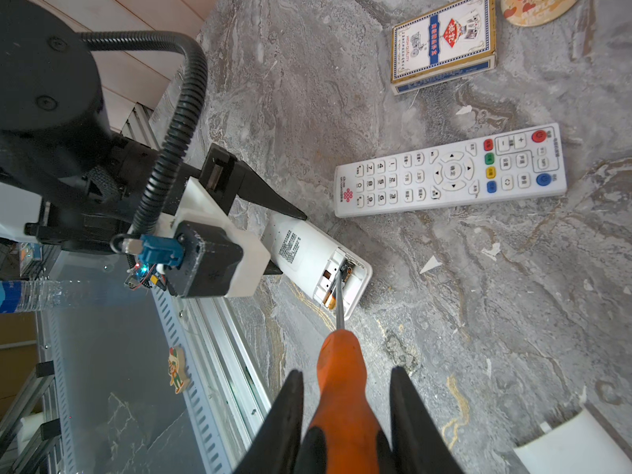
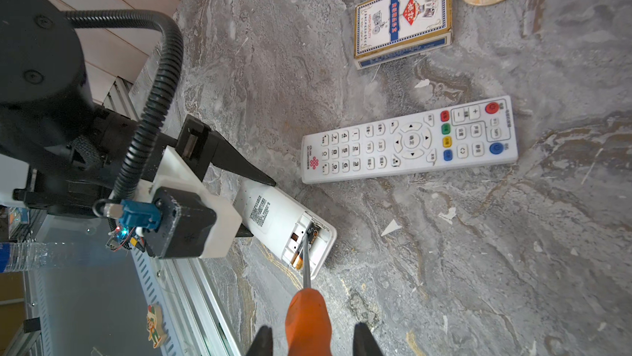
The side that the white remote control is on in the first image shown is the right.
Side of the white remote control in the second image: right.
